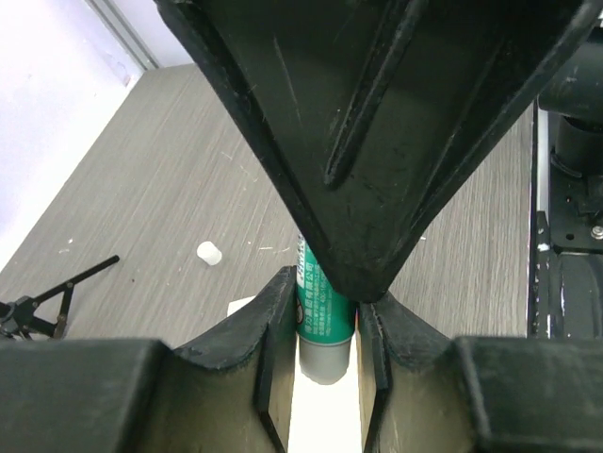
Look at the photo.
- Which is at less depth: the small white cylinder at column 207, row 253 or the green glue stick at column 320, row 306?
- Of the small white cylinder at column 207, row 253 and the green glue stick at column 320, row 306, nearest the camera position is the green glue stick.
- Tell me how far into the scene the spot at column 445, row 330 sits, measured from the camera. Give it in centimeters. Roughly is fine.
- Looking through the camera, the spot at column 445, row 330 is about 33 centimeters away.
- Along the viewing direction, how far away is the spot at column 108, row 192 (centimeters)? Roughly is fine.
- From where the picture was taken, the spot at column 108, row 192 is about 64 centimeters away.
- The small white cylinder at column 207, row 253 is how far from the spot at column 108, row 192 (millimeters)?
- Going straight from the spot at column 108, row 192 to the small white cylinder at column 207, row 253 covers 272 millimeters.
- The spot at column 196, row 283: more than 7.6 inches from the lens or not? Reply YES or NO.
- YES
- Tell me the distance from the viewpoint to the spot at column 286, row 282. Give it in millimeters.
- From the lens, the spot at column 286, row 282 is about 123 millimeters away.
